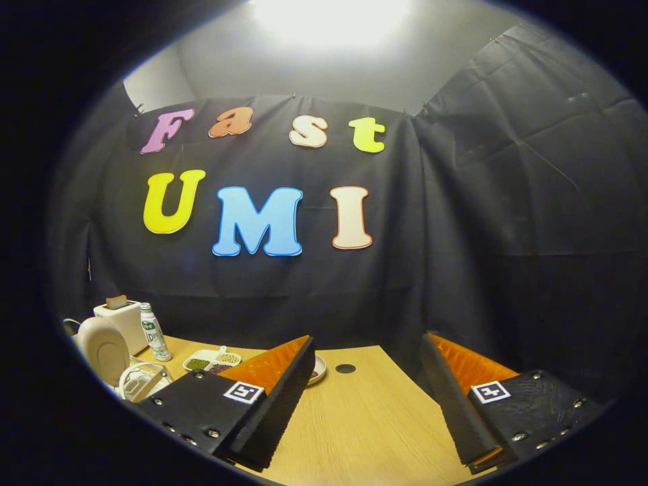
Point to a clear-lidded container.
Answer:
[143, 379]

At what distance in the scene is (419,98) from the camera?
3.386 ft

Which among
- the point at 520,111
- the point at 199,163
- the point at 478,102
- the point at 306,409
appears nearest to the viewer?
the point at 306,409

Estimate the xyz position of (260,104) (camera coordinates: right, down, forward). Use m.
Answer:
(-0.391, -0.835, 0.920)

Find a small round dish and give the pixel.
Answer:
(318, 369)

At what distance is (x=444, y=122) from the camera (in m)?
0.78

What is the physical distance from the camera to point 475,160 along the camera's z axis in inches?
24.17

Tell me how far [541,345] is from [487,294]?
0.28 m

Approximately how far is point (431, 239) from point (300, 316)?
0.65 metres

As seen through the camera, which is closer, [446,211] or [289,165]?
[446,211]

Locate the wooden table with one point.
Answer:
[367, 418]

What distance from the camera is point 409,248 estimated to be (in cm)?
88.9

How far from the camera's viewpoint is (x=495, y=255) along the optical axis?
0.53 metres

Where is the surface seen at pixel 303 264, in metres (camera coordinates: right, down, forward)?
(-0.081, 0.095, 0.840)

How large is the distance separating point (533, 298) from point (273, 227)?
0.91 meters

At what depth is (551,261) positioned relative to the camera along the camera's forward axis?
0.32m

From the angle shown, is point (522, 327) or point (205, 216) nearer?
point (522, 327)

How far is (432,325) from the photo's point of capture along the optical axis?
0.76m

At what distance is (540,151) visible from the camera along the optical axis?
0.33 metres

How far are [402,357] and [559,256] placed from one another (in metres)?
0.76

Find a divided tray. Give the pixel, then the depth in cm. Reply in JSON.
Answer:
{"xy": [212, 359], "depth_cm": 48.9}
